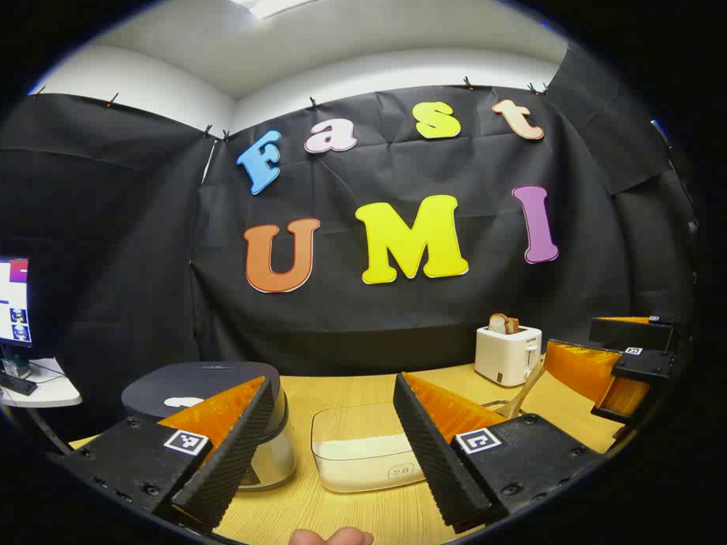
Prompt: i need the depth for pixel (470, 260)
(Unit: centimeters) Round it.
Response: 70 centimeters.

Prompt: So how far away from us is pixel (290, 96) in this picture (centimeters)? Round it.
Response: 130 centimeters.

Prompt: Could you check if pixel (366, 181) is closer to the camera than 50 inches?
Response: Yes.

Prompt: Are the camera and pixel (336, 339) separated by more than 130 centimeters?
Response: No.

